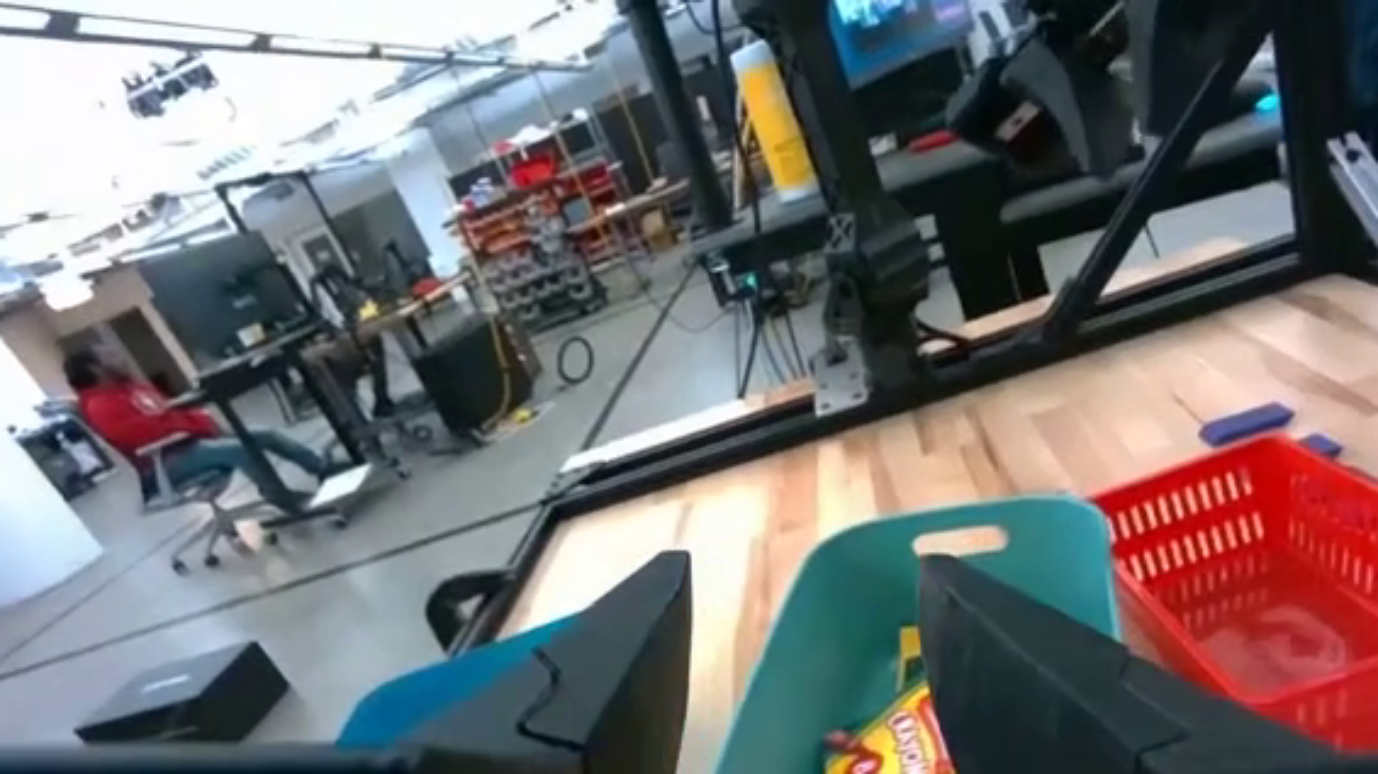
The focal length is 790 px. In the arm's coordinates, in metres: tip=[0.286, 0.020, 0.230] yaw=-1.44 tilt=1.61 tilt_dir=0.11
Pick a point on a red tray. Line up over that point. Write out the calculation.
Red tray: at (1313, 595)
Going straight down, the gripper lands: below the picture
Gap right in the picture: about 0.194 m
Gap up in the picture: about 0.218 m
Picture right, in the arm's axes = (cos(yaw), sin(yaw)) = (cos(-1.44), sin(-1.44)) = (0.130, -0.991)
Picture up, in the arm's axes = (-sin(yaw), cos(yaw)) = (0.991, 0.130)
Move = gap right * picture right + gap up * picture up = 0.194 * (0.130, -0.991) + 0.218 * (0.991, 0.130) = (0.241, -0.164) m
Target = tip + move = (0.286, 0.020) + (0.241, -0.164) = (0.527, -0.144) m
Distance to move = sqrt(0.241^2 + (-0.164)^2) = 0.292 m
Lined up before the move (within 0.02 m)? 0.292 >= 0.02, so no
